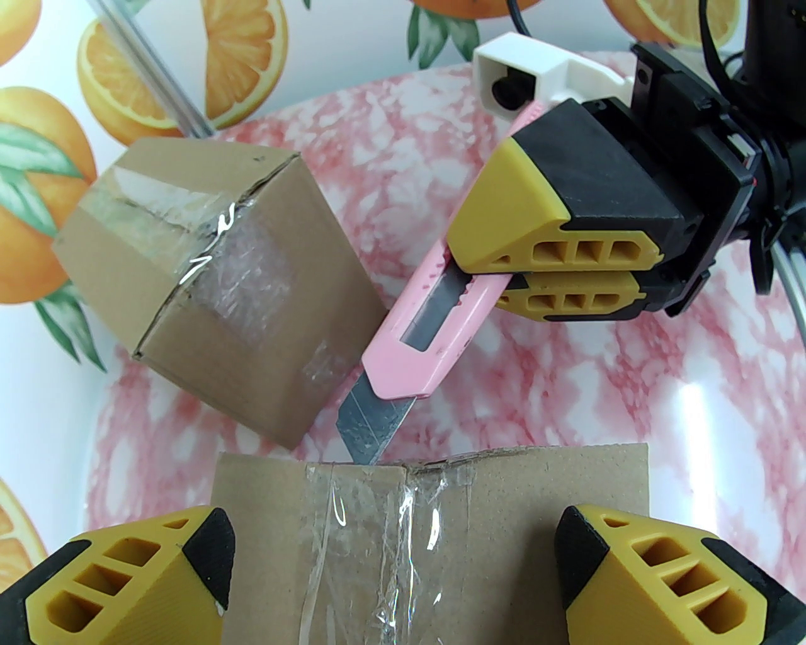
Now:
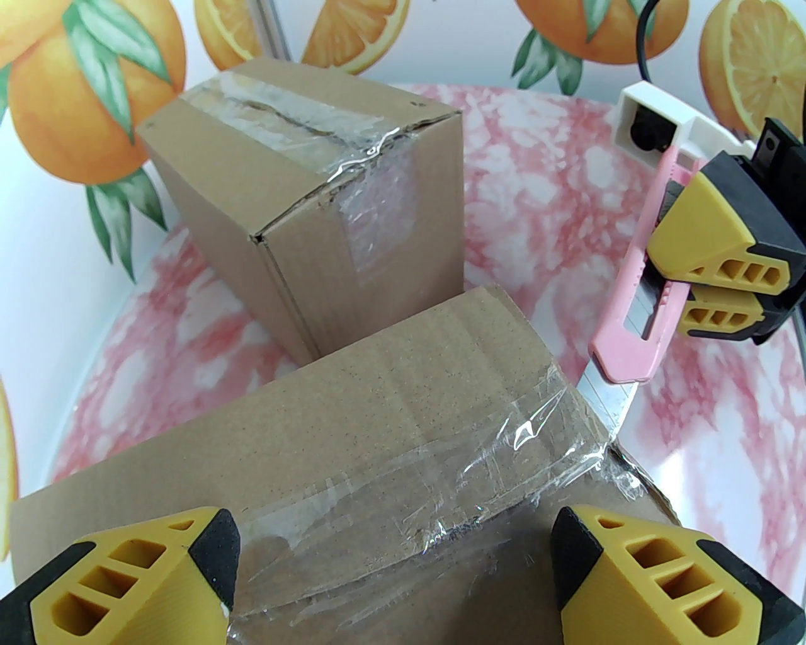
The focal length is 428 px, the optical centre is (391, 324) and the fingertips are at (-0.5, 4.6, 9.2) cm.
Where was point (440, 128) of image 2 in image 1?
[279, 181]
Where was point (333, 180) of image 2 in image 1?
[184, 279]
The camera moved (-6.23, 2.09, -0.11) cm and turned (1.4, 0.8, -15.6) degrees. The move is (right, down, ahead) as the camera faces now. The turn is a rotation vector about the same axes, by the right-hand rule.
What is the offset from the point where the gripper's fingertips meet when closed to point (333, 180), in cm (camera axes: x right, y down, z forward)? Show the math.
Match in image 1: (184, 279)
Lens distortion: too large to triangulate
Depth by eye ≈ 17.4 cm
Right of the camera ≈ -2.5 cm
Down from the camera ≈ -6.2 cm
Offset = (right, down, depth) - fingertips = (-2.5, -6.2, 17.4) - (-0.5, 4.6, 9.2) = (-2.0, -10.8, 8.2) cm
Between the fingers? no
